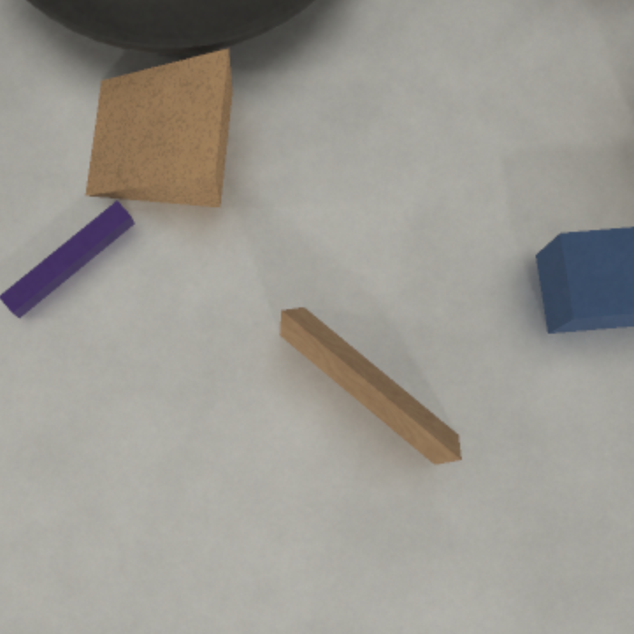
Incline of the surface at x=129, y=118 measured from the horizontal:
32°
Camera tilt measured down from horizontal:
77°
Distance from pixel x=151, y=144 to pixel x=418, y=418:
16.0 cm
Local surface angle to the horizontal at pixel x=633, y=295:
0°
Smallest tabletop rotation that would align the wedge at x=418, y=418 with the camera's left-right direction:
40°
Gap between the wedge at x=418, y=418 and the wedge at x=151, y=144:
5.8 cm
